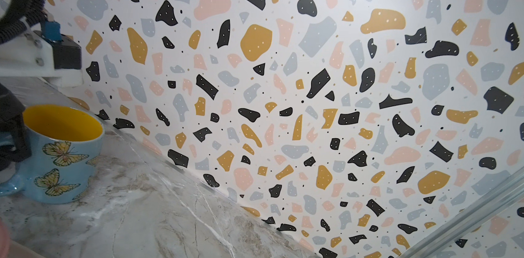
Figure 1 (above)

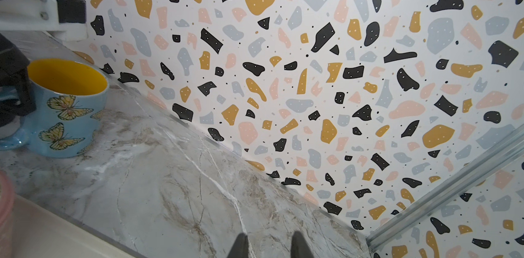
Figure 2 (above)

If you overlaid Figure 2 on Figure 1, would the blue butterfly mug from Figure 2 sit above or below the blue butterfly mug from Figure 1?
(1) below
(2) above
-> 2
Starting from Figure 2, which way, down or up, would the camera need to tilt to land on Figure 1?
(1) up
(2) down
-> 1
